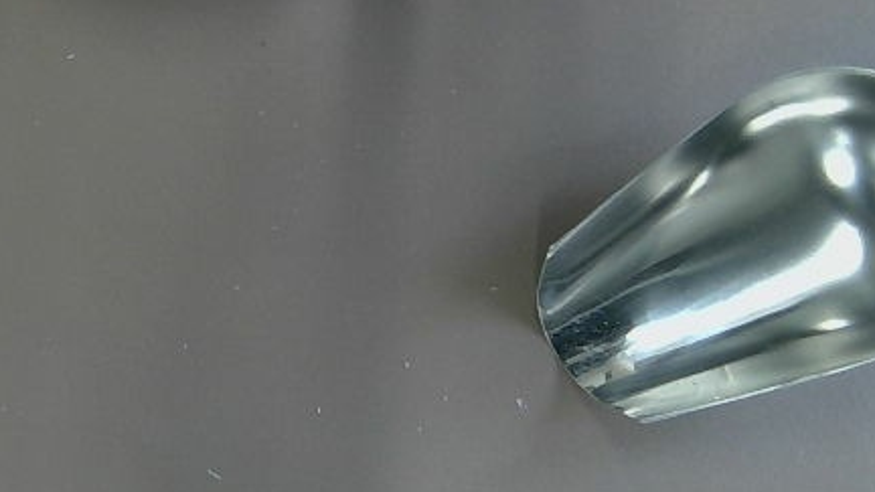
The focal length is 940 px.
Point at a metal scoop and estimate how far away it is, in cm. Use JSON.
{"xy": [803, 239], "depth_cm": 31.5}
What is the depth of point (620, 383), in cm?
33.4
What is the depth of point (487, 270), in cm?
35.3
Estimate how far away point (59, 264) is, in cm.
36.8
